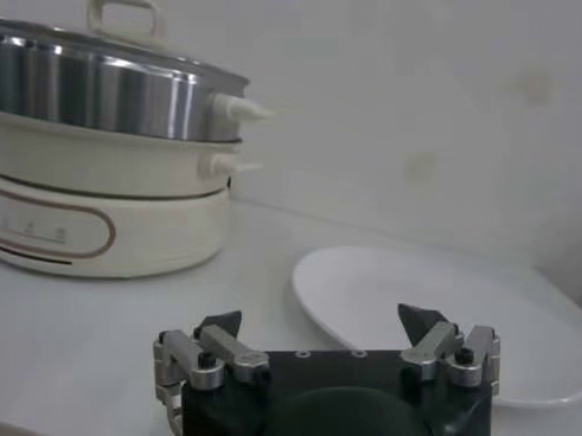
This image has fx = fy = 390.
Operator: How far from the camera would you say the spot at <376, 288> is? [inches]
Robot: 19.2 inches.
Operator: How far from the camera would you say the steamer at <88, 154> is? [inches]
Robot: 13.9 inches.
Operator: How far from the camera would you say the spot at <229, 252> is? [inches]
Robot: 20.8 inches.
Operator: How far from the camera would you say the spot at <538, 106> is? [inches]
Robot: 26.2 inches.
